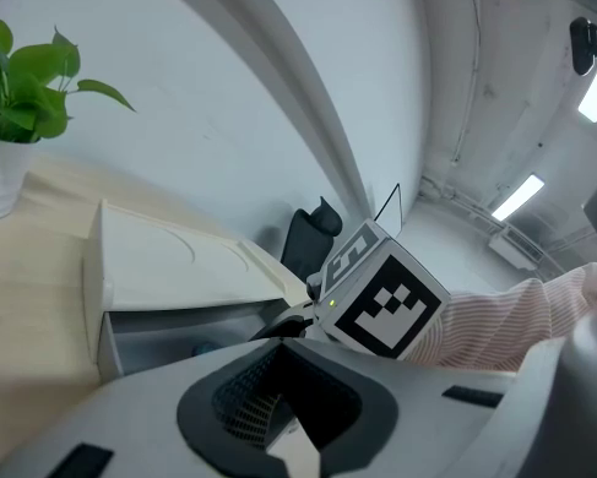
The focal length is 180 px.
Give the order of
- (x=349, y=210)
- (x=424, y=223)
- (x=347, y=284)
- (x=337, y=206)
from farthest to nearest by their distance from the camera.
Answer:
1. (x=424, y=223)
2. (x=349, y=210)
3. (x=337, y=206)
4. (x=347, y=284)

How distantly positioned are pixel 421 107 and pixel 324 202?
1.82 metres

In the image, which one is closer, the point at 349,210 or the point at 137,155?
the point at 137,155

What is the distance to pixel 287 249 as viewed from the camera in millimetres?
1012

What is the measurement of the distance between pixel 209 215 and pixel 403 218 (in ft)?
13.28

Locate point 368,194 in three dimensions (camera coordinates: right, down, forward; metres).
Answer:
(0.642, -0.411, 1.640)

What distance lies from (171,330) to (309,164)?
115.9 cm

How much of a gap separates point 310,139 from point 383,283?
111.5cm

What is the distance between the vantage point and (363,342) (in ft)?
0.32

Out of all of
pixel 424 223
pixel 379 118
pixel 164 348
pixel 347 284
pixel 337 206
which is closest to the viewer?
pixel 347 284

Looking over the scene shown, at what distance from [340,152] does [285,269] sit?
0.92 metres

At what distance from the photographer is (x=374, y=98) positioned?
3.251 feet

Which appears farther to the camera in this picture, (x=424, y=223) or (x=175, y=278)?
(x=424, y=223)

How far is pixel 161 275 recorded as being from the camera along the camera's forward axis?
138mm

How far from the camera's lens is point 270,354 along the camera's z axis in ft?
0.30

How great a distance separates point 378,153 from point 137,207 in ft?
5.18

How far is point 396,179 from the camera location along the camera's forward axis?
2084 millimetres

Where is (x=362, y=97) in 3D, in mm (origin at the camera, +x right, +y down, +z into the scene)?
(379, -817, 905)

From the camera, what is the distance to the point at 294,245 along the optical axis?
3.479ft

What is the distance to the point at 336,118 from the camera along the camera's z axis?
2.866 ft

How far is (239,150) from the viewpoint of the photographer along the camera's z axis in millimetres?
762

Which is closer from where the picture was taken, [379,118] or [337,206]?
[379,118]

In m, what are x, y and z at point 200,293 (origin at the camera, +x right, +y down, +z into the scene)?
(-0.093, 0.052, 0.158)
